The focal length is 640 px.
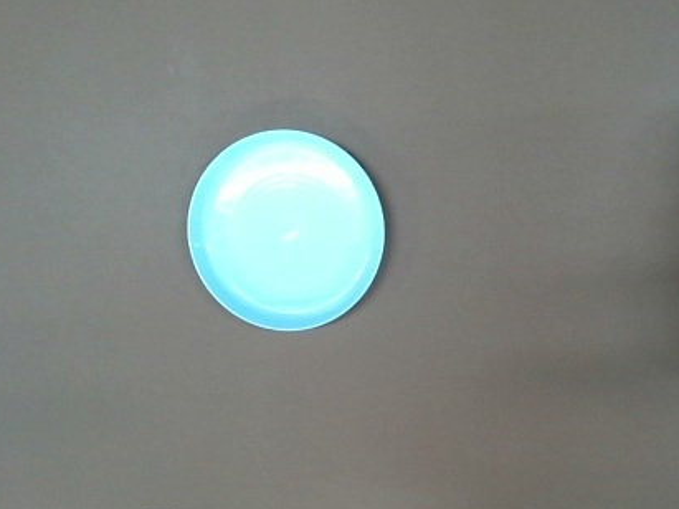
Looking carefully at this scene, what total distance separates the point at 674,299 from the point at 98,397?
0.574 m

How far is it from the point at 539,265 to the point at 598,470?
21.2cm

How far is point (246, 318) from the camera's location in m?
0.619

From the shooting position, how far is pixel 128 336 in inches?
25.78

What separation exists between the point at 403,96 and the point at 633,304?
28.9 centimetres

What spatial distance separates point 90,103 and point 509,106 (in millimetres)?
393

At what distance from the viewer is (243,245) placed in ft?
2.046

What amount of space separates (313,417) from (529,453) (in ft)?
0.711

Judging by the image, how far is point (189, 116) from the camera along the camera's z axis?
630mm

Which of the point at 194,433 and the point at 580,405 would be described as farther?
the point at 194,433

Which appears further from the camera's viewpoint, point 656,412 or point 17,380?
point 17,380

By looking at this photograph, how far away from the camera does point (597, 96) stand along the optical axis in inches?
22.37

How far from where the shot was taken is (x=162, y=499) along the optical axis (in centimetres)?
66.2

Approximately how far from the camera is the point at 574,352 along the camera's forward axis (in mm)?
586

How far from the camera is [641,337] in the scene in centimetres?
57.5

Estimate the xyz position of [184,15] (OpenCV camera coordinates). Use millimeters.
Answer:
(-140, -217, 623)

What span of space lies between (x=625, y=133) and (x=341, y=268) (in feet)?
0.947

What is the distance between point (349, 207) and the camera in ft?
1.981

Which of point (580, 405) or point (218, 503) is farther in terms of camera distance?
point (218, 503)

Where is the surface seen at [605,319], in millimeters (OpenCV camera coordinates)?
(251, 61, 580)

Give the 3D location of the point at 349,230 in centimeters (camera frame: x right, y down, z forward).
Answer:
(1.0, -2.2, 60.6)
